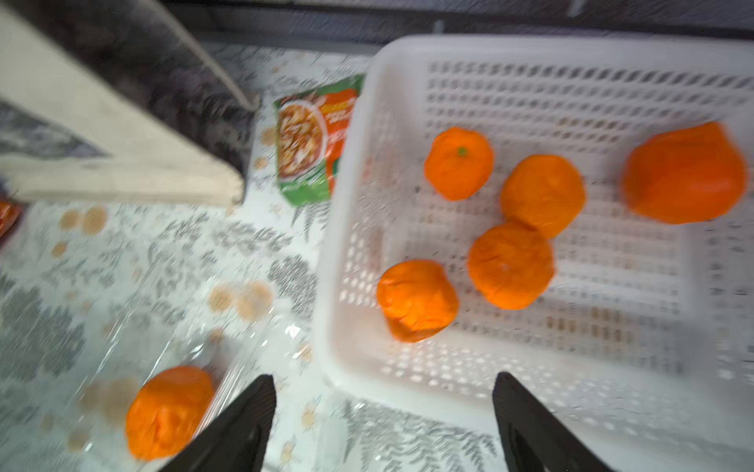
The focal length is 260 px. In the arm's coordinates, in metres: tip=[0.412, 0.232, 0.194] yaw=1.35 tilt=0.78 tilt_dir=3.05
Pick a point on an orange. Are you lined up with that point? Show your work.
Orange: at (417, 299)
Spot straight below the gripper: (404, 350)
Offset right in the image: about 0.015 m
Offset up in the image: about 0.039 m
Image right, in the arm's axes = (cos(yaw), sin(yaw)) = (cos(1.35), sin(1.35)) = (0.219, 0.976)
Image up, in the arm's axes = (-sin(yaw), cos(yaw)) = (-0.976, 0.219)
Move = offset right * image right + offset up * image up = 0.015 * (0.219, 0.976) + 0.039 * (-0.976, 0.219) = (-0.035, 0.023) m
New position = tip + move = (0.412, 0.232) + (-0.035, 0.023) = (0.377, 0.255) m
Length of the move = sqrt((-0.035)^2 + 0.023^2) = 0.042 m
Lined up (within 0.02 m)? 0.042 >= 0.02, so no
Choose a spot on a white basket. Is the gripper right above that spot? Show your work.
White basket: at (629, 348)
Spot straight below the gripper: (404, 350)
Offset right in the image: about 0.204 m
Offset up in the image: about 0.004 m
Image right, in the arm's axes = (cos(yaw), sin(yaw)) = (cos(1.35), sin(1.35)) = (0.219, 0.976)
Image up, in the arm's axes = (-sin(yaw), cos(yaw)) = (-0.976, 0.219)
Move = offset right * image right + offset up * image up = 0.204 * (0.219, 0.976) + 0.004 * (-0.976, 0.219) = (0.041, 0.200) m
New position = tip + move = (0.412, 0.232) + (0.041, 0.200) = (0.453, 0.432) m
Length of the move = sqrt(0.041^2 + 0.200^2) = 0.204 m
Lined up (within 0.02 m)? 0.204 >= 0.02, so no
